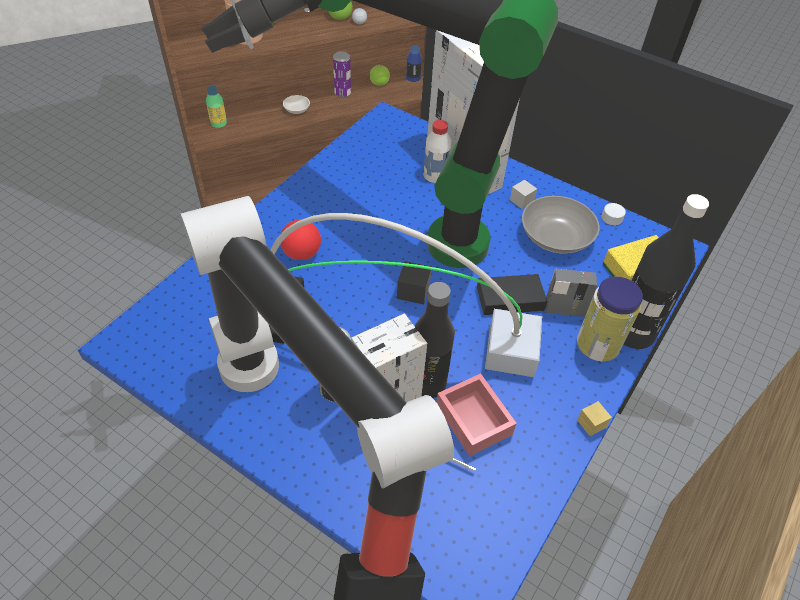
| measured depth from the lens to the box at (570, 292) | 1162 mm |
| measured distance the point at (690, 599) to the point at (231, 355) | 845 mm |
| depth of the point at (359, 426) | 706 mm |
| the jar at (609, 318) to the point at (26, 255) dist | 2184 mm |
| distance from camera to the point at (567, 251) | 1260 mm |
